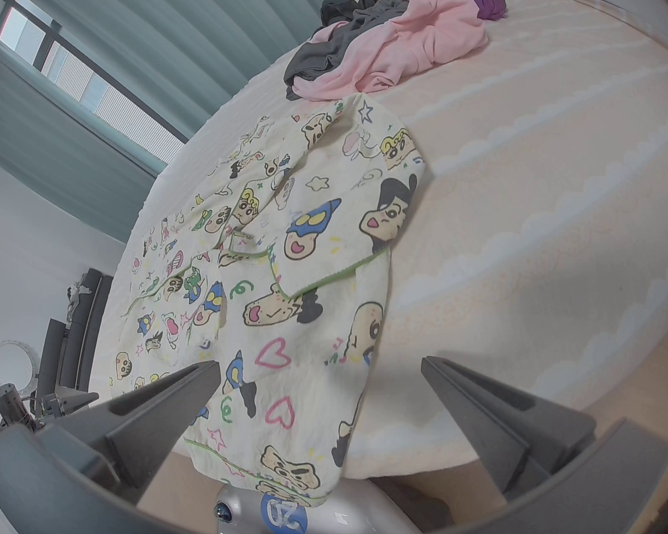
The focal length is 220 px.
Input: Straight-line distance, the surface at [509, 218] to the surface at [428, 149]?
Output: Close to 0.088 m.
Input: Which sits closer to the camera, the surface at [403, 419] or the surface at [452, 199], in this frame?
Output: The surface at [403, 419] is closest.
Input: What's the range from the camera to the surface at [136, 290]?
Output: Around 0.370 m.
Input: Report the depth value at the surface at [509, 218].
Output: 0.112 m.
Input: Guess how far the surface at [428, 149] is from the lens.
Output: I'd estimate 0.161 m.
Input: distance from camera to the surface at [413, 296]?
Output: It's 0.126 m away.
